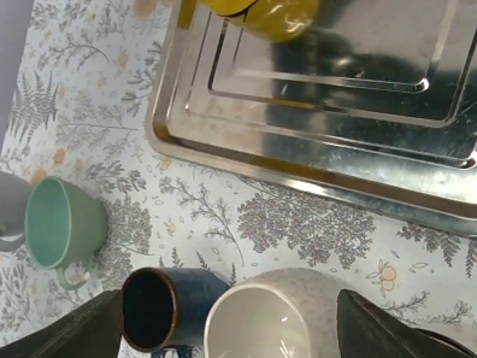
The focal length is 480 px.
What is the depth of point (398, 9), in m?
0.331
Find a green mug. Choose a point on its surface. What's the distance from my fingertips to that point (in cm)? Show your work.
Where the fingertips would meet: pixel (228, 300), depth ≈ 14.9 cm
Green mug: pixel (54, 233), depth ≈ 51.1 cm
Forward = object depth - fingertip depth = 51.1 - 14.9 = 36.2 cm
Right of the fingertips ≈ -19.1 cm
Down from the fingertips ≈ -2.5 cm
Distance = √(forward² + right² + down²) = √(36.2² + (-19.1)² + (-2.5)²) = 41.0 cm
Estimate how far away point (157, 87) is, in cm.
46.6
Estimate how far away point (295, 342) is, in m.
0.339
